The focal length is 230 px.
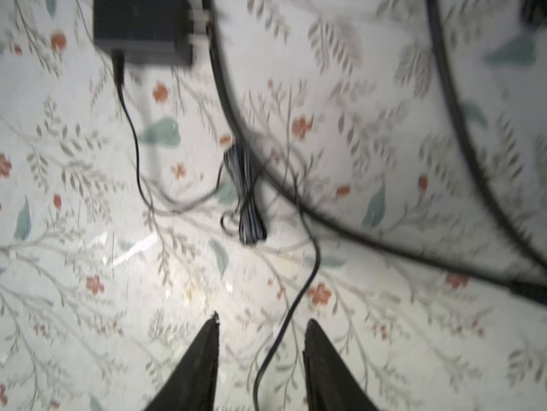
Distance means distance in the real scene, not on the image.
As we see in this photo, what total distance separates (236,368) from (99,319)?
4.22 inches

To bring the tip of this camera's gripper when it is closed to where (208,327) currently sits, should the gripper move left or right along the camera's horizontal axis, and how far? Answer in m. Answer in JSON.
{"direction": "left", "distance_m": 0.018}

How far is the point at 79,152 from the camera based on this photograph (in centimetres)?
15.4

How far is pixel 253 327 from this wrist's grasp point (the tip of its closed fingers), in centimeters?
7.8

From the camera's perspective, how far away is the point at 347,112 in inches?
5.87

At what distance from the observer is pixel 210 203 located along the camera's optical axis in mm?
157

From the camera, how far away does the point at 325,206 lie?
0.156 m

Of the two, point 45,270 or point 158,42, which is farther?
point 45,270

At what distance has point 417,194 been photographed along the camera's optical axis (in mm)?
154

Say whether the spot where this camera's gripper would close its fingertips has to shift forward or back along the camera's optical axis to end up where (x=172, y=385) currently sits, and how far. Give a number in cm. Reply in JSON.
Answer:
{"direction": "back", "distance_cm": 3.8}

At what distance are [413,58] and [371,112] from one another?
3.9cm

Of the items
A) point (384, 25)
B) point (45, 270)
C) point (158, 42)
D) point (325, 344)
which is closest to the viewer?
point (325, 344)

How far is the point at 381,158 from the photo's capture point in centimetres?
15.2

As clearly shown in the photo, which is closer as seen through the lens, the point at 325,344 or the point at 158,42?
the point at 325,344

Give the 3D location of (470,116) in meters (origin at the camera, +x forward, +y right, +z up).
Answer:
(0.149, 0.122, 0.052)

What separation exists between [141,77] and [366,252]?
0.187m

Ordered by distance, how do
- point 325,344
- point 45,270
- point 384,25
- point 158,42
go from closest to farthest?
point 325,344 < point 158,42 < point 384,25 < point 45,270

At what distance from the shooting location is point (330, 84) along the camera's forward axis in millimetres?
148

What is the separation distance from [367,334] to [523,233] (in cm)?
11.7

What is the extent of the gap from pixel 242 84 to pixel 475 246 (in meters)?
0.181

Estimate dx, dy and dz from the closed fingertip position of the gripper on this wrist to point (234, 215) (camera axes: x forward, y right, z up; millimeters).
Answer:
(62, -21, 42)

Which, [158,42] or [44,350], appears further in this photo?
[44,350]

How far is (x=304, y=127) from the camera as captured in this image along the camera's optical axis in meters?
0.151

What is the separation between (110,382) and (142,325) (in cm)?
5.2

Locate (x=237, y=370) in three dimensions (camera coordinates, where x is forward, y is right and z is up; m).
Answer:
(0.169, -0.027, -0.113)

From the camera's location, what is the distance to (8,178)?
0.157 m

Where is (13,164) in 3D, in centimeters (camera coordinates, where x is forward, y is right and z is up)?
(15.6, -18.8, 2.8)
